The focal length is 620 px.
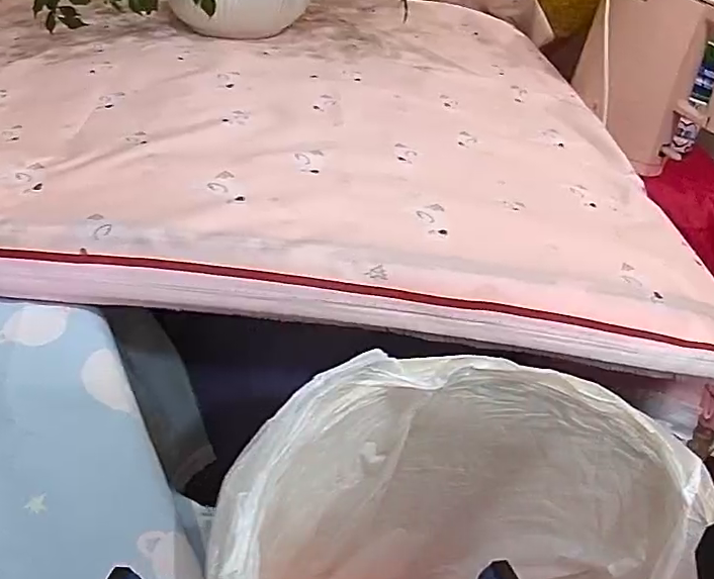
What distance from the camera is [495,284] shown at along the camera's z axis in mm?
334

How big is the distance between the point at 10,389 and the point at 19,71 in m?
0.384

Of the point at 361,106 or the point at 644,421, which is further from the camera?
the point at 361,106

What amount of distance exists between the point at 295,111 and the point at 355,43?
0.770 feet

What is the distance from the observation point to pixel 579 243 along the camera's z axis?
1.295ft

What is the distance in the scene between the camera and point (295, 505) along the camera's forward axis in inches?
10.46

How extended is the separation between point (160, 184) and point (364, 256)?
0.132m

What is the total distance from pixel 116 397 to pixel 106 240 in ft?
0.283

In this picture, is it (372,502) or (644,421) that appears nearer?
(644,421)

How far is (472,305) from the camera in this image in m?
0.332

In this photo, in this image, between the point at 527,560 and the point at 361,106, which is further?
the point at 361,106

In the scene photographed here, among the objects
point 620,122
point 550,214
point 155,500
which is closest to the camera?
point 155,500

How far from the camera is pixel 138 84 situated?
49.4 centimetres

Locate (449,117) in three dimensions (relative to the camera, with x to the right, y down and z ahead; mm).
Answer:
(83, -155, 538)

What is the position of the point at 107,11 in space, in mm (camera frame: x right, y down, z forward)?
(-297, -362, 683)

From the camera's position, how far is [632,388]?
378 mm

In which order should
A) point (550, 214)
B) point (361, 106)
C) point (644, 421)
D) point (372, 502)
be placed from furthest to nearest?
point (361, 106) > point (550, 214) > point (372, 502) > point (644, 421)

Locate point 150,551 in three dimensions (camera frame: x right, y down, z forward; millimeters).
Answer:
(-80, 99, 215)

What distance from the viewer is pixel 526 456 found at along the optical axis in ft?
1.088

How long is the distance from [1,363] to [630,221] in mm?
437

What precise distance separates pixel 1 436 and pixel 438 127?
40.5 centimetres

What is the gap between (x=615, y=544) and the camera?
1.025 feet

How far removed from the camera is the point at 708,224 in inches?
26.57
